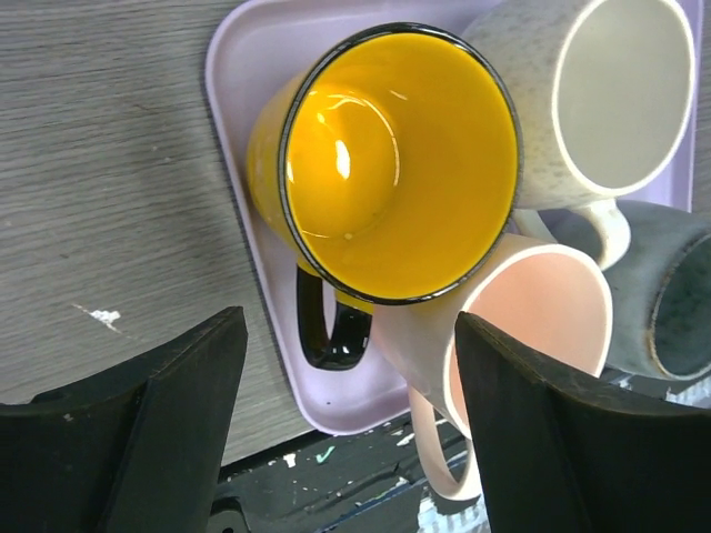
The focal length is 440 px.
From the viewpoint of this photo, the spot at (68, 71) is 6.6in away.
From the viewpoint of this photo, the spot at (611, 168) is 7.4in away.
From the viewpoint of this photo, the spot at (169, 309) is 8.0in away.
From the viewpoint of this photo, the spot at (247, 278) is 8.5in away.
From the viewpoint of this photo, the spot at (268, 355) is 9.0in away.
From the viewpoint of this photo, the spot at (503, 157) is 6.0in away.
